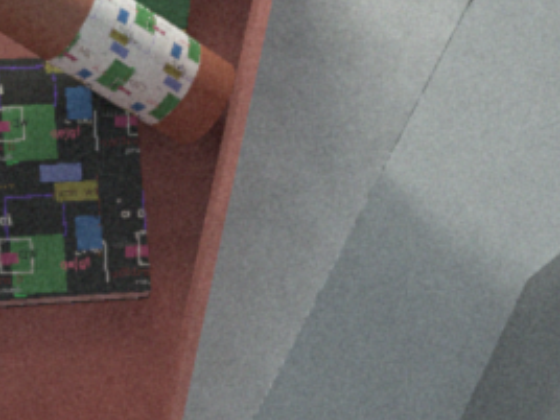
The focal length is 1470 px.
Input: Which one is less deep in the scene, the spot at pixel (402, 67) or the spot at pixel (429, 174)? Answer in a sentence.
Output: The nearer to the camera, of the spot at pixel (402, 67) and the spot at pixel (429, 174), is the spot at pixel (402, 67).
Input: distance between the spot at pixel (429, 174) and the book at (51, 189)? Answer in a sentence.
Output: The estimated distance from the book at (51, 189) to the spot at pixel (429, 174) is 1.06 m.
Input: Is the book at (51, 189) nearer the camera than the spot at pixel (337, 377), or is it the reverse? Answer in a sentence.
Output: Between the book at (51, 189) and the spot at pixel (337, 377), the lens is nearest to the book at (51, 189).
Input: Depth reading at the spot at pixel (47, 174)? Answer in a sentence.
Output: From where the picture was taken, the spot at pixel (47, 174) is about 1.36 m away.
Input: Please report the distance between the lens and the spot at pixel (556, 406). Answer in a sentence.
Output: Along the camera's viewing axis, the spot at pixel (556, 406) is 1.68 m out.
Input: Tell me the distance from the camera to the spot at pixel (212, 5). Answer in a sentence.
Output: Looking through the camera, the spot at pixel (212, 5) is about 1.46 m away.
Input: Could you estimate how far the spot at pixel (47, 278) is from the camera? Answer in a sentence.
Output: Looking through the camera, the spot at pixel (47, 278) is about 1.33 m away.
